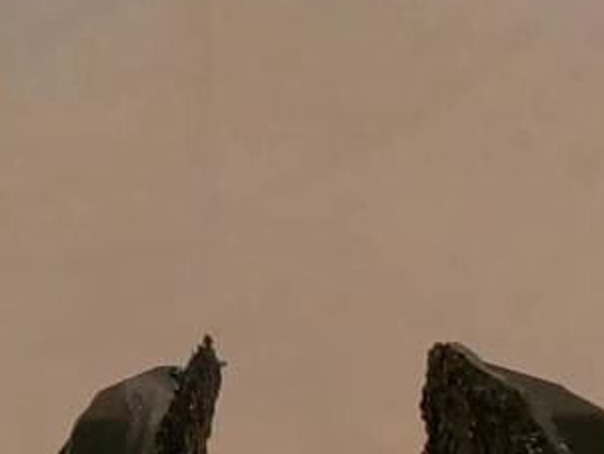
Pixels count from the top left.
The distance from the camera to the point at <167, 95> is 18.0 inches.
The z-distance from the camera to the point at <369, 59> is 18.8 inches.
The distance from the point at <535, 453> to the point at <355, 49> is 16.8 inches.
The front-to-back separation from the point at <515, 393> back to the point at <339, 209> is 12.6 inches.
